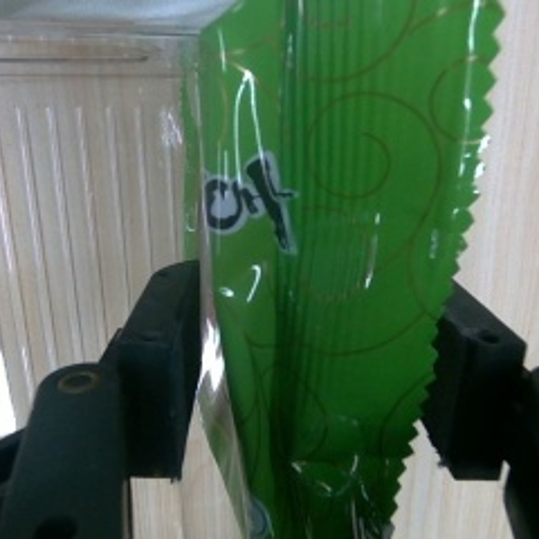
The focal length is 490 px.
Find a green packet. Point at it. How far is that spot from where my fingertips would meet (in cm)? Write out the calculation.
Where the fingertips would meet: at (291, 297), depth: about 11.2 cm
Green packet: at (342, 106), depth: about 4.7 cm
Forward = object depth - fingertip depth = 4.7 - 11.2 = -6.5 cm
Right of the fingertips: about 0.0 cm
Down from the fingertips: about -2.2 cm
Total distance = sqrt(forward^2 + right^2 + down^2) = sqrt((-6.5)^2 + 0.0^2 + (-2.2)^2) = 6.9 cm
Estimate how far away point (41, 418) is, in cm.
6.0
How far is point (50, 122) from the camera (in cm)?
17.8
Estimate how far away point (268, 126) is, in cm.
4.8
